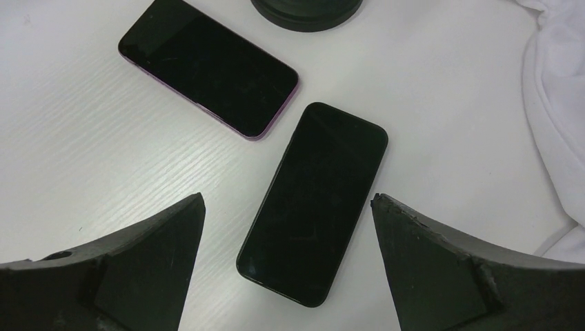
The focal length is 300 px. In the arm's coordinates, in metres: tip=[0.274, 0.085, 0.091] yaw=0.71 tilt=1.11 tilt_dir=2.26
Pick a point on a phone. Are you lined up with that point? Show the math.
Phone: pixel (301, 230)
Where the gripper would land if lowered vertically: (285, 211)
Error right in the picture ≈ 0.012 m
Error up in the picture ≈ -0.015 m
Picture right, in the arm's axes = (cos(yaw), sin(yaw)) = (cos(0.71), sin(0.71)) = (0.758, 0.652)
Picture up, in the arm's axes = (-sin(yaw), cos(yaw)) = (-0.652, 0.758)
Move = error right · picture right + error up · picture up = 0.012 · (0.758, 0.652) + (-0.015) · (-0.652, 0.758) = (0.019, -0.004) m
Goal = tip + move = (0.274, 0.085) + (0.019, -0.004) = (0.293, 0.081) m
Distance to move = √(0.019² + (-0.004)²) = 0.019 m
Lined up (within 0.02 m)? 0.019 < 0.02, so yes
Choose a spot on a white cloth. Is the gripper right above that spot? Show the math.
White cloth: pixel (553, 79)
Where the gripper would land if lowered vertically: (285, 211)
Error right in the picture ≈ 0.216 m
Error up in the picture ≈ 0.104 m
Picture right, in the arm's axes = (cos(yaw), sin(yaw)) = (cos(0.71), sin(0.71)) = (0.758, 0.652)
Picture up, in the arm's axes = (-sin(yaw), cos(yaw)) = (-0.652, 0.758)
Move = error right · picture right + error up · picture up = 0.216 · (0.758, 0.652) + 0.104 · (-0.652, 0.758) = (0.096, 0.220) m
Goal = tip + move = (0.274, 0.085) + (0.096, 0.220) = (0.370, 0.305) m
Distance to move = √(0.096² + 0.220²) = 0.240 m
Lined up (within 0.02 m)? 0.240 ≥ 0.02, so no
